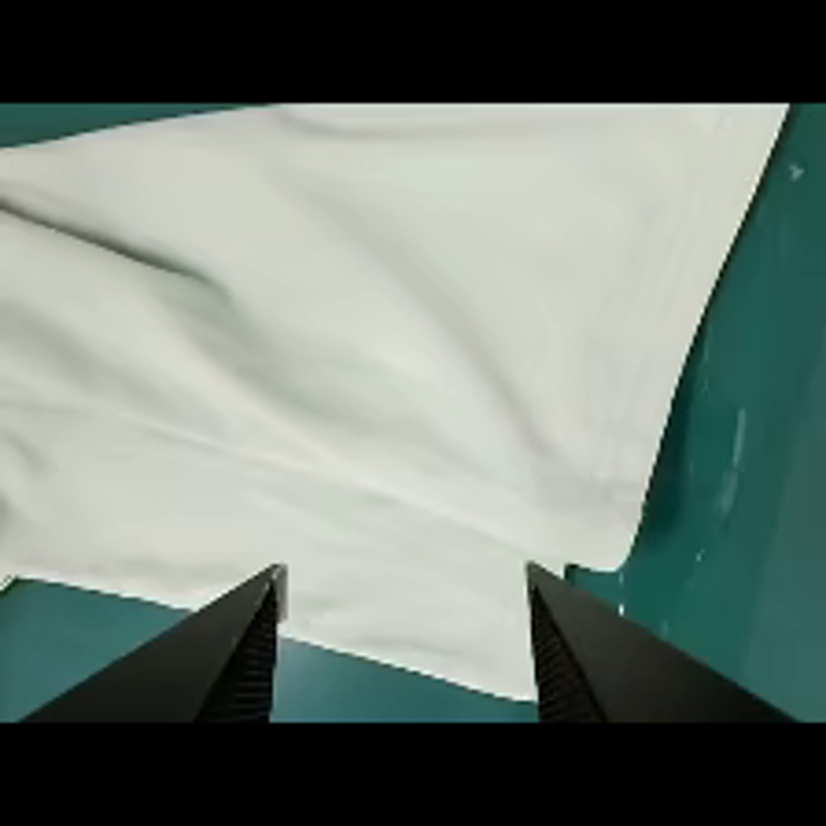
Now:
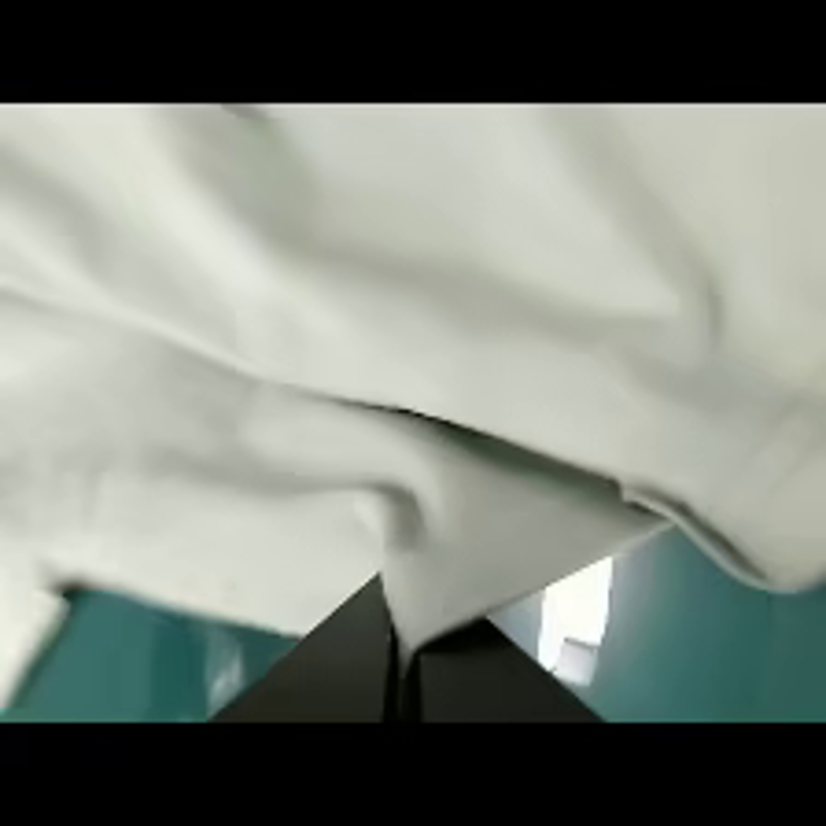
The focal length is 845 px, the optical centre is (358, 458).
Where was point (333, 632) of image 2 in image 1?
on the gripper
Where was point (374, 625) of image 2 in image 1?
on the gripper
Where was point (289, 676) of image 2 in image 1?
on the gripper
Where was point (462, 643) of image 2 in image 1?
on the gripper
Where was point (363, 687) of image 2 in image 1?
on the gripper
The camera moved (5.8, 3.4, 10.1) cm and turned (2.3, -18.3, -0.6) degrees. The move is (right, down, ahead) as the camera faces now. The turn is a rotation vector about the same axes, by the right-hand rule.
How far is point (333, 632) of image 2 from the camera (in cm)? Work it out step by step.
Match in image 1: it moves with the camera, so can't triangulate
Depth by eye ≈ 13.2 cm
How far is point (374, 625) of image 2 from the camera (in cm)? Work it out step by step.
Match in image 1: it moves with the camera, so can't triangulate
Depth by eye ≈ 13.5 cm
